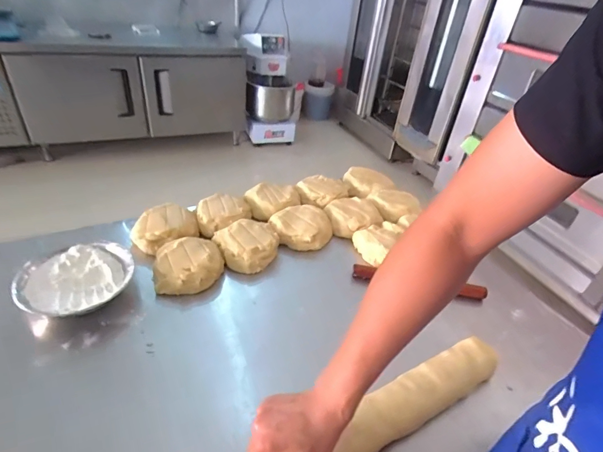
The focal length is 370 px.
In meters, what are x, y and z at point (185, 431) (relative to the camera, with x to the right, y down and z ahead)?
(-0.159, 0.283, 0.504)

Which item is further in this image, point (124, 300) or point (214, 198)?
point (214, 198)

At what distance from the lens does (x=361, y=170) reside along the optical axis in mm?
1108

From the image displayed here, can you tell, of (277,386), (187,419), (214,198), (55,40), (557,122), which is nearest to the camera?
(557,122)

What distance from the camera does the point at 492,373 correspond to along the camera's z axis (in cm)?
59.5

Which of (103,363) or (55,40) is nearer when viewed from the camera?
(103,363)

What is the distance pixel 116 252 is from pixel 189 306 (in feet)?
0.623

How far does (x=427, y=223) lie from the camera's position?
1.309 feet

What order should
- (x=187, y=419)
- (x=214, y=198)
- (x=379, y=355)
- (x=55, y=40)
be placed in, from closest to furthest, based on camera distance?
(x=379, y=355)
(x=187, y=419)
(x=214, y=198)
(x=55, y=40)

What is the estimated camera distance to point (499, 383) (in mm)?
601

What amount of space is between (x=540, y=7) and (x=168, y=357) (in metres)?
2.038

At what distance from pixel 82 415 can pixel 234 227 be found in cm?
44.2

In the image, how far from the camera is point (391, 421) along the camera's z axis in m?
0.502

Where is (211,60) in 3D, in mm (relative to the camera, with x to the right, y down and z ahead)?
(-638, -1165, 2587)

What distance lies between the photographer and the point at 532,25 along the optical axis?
171.8cm

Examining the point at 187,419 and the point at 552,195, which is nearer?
the point at 552,195

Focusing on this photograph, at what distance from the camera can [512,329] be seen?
70.2 centimetres

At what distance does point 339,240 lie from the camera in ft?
2.913

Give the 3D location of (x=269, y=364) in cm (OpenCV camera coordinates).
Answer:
(-5.4, 23.2, 61.3)

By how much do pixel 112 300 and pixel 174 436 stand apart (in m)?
0.291

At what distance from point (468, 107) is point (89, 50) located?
2.273m

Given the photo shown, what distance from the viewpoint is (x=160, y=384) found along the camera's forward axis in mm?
557

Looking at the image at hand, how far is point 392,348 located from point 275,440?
16.1 cm
